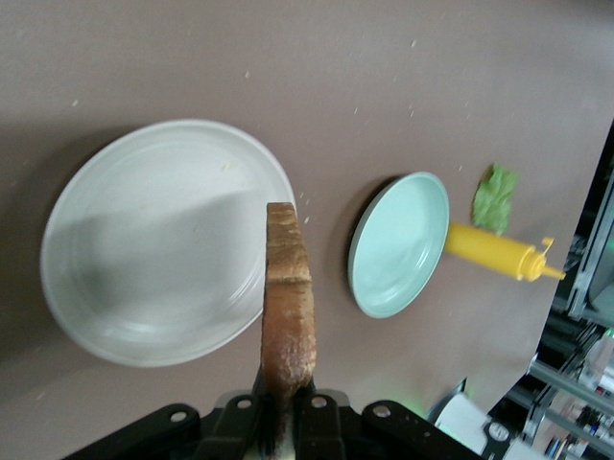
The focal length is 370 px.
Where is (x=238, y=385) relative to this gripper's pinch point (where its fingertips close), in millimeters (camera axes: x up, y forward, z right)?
(-105, 242, -69)

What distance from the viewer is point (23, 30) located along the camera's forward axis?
210mm

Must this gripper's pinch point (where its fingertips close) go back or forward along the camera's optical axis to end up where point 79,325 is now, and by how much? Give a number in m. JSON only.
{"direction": "forward", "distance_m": 0.088}

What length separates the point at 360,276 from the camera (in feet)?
1.57

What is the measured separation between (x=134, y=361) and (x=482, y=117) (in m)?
0.57

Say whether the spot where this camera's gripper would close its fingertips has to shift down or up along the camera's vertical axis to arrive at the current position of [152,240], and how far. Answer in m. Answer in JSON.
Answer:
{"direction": "up", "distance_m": 0.058}

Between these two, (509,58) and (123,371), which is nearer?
(123,371)

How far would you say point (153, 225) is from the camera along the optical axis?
0.901 ft

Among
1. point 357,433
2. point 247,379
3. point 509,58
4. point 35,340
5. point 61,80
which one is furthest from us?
point 509,58

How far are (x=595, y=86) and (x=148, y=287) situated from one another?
109.8 centimetres

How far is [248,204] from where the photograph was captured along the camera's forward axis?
330 millimetres

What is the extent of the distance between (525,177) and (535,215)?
168 mm

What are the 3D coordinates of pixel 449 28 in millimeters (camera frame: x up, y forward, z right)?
(256, 459, 173)

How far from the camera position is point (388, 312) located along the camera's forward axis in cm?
52.0

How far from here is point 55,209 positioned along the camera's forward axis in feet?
0.75

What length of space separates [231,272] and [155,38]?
0.19 m

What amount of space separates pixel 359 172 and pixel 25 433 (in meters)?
0.38

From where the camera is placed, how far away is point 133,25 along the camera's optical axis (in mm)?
243

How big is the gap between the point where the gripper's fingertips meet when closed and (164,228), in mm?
166

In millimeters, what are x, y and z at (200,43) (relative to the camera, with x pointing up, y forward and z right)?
(141, 274, -82)

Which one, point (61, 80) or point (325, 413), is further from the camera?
point (61, 80)

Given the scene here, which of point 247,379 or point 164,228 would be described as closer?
point 164,228

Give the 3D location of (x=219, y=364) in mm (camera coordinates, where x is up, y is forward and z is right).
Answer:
(-134, 379, -93)

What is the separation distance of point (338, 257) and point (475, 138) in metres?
0.32

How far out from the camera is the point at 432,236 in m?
0.56

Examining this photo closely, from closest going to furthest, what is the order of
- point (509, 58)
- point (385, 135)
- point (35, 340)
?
point (35, 340), point (385, 135), point (509, 58)

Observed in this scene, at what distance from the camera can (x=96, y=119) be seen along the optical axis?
0.806 feet
